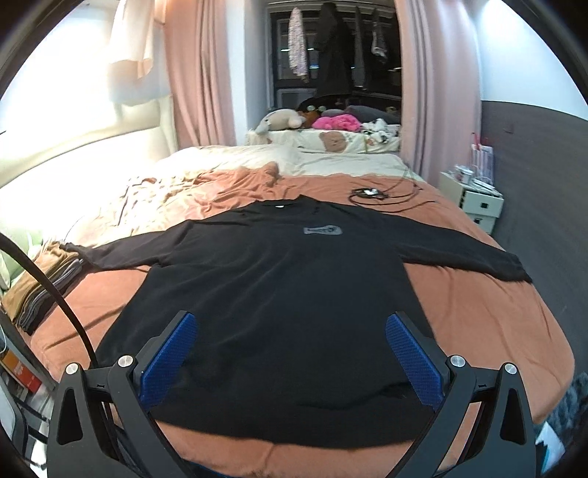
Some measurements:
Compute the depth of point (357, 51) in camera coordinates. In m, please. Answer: 1.473 m
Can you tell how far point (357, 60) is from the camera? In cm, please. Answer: 152.8 cm
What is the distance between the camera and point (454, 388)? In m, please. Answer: 0.048 m
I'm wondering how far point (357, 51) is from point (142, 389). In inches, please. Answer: 93.2 in
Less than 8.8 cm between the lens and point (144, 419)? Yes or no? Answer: yes
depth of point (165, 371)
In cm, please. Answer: 7.0 cm
